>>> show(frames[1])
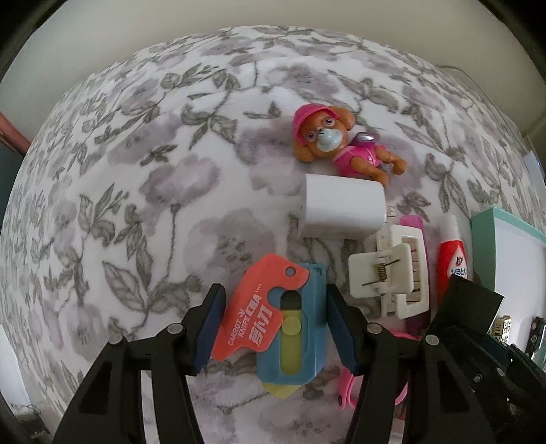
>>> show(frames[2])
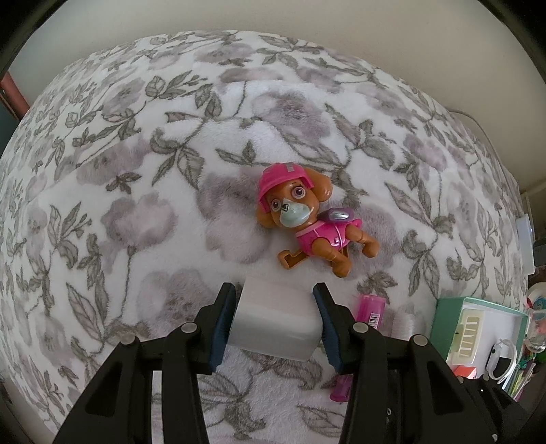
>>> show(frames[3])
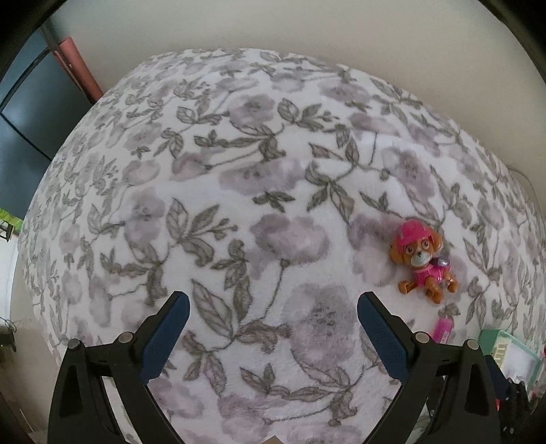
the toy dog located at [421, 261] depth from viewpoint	13.8 cm
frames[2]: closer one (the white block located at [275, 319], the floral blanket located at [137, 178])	the white block
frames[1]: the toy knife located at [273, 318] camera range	9.6 cm
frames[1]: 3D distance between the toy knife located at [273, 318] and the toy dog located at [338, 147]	10.2 cm
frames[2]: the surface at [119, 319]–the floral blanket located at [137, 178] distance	11.0 cm
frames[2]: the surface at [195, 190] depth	14.0 cm
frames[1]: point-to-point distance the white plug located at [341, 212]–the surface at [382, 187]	2.8 cm
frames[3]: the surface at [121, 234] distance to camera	19.8 cm
